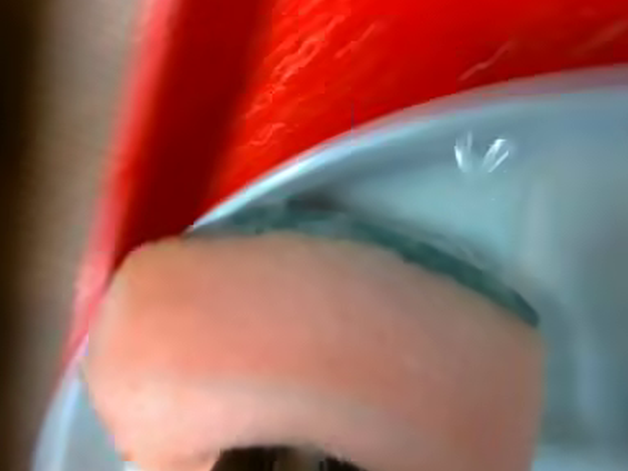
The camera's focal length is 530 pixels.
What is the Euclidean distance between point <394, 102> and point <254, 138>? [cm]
approximately 2.3 cm

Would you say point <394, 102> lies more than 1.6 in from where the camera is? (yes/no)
yes

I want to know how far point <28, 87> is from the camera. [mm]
approximately 98 mm

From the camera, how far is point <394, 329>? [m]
approximately 0.075 m

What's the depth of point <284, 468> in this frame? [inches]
approximately 2.9 in

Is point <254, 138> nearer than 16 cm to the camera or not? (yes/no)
yes

